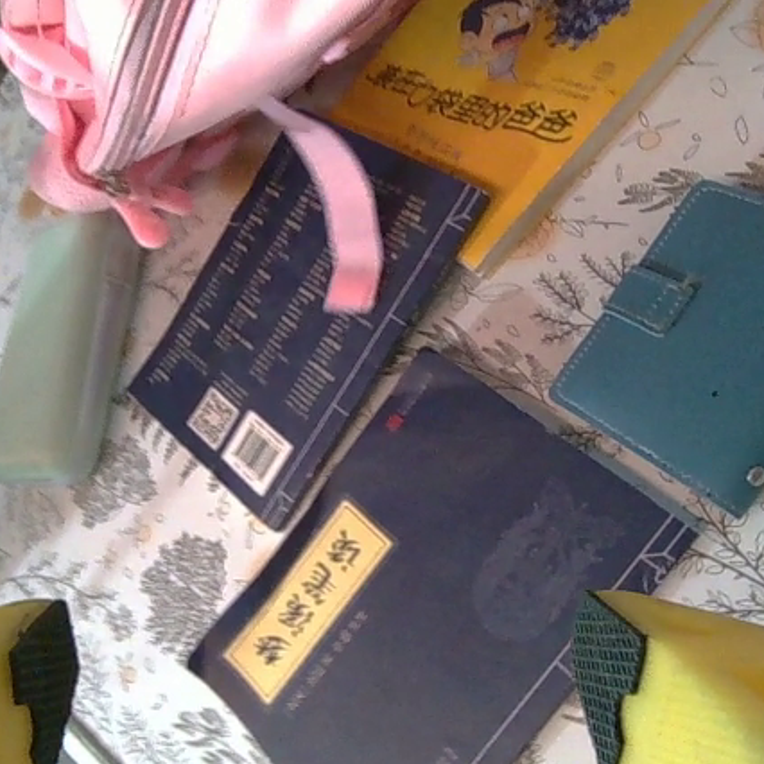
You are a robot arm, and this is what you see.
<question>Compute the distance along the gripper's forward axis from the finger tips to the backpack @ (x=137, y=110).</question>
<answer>20.2 centimetres</answer>
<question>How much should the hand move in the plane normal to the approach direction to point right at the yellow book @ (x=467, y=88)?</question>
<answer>7.6 centimetres right; 4.8 centimetres up</answer>
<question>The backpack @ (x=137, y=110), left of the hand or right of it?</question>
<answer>Left</answer>
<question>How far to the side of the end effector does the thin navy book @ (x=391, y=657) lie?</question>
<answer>3.1 centimetres right</answer>
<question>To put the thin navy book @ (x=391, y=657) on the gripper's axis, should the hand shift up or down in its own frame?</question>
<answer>Down</answer>
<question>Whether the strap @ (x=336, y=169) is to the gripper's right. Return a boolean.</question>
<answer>True</answer>
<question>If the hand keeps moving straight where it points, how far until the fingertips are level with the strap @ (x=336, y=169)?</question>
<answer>25.4 centimetres</answer>
